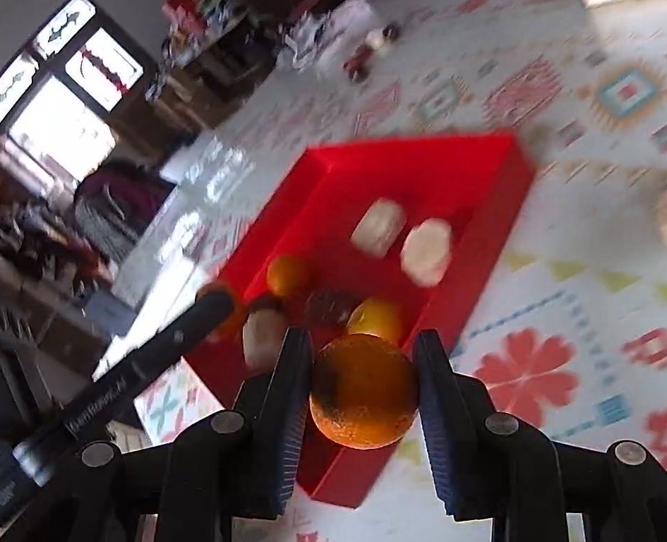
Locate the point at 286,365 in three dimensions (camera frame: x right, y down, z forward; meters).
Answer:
(-0.011, 0.023, 0.101)

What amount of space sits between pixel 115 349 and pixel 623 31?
634 mm

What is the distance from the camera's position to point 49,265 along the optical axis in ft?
9.373

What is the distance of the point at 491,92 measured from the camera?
12.85 inches

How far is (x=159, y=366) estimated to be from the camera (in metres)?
0.179

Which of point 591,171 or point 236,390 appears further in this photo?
point 236,390

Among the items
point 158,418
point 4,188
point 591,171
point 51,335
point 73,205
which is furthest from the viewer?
point 4,188

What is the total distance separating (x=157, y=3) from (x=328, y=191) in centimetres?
561.9

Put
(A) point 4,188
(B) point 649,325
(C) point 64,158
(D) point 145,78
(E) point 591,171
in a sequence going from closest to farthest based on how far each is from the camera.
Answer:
(B) point 649,325
(E) point 591,171
(A) point 4,188
(C) point 64,158
(D) point 145,78

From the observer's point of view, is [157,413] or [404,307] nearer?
[404,307]

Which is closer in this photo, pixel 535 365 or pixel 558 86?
pixel 535 365

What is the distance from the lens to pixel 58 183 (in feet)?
13.475

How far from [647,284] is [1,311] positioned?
1.074ft

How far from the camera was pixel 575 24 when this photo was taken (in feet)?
0.978

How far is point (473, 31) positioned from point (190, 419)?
1.598 ft

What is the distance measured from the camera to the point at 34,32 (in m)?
3.659

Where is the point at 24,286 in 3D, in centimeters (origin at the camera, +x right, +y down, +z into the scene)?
(-179.6, 13.6, 205.4)

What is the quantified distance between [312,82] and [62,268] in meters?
3.147

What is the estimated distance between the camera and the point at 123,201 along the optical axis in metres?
1.204

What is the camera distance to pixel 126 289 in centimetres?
68.1

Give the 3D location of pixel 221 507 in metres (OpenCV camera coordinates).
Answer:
(-0.018, 0.038, 0.061)

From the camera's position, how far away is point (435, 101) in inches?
14.89

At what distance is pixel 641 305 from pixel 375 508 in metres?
0.165
